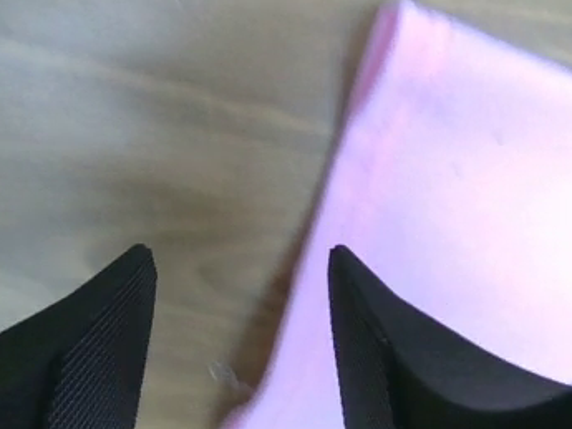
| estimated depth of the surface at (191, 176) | 192 millimetres |
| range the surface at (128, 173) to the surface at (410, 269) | 92 millimetres |
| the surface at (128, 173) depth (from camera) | 189 millimetres |
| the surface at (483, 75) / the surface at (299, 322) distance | 95 millimetres |
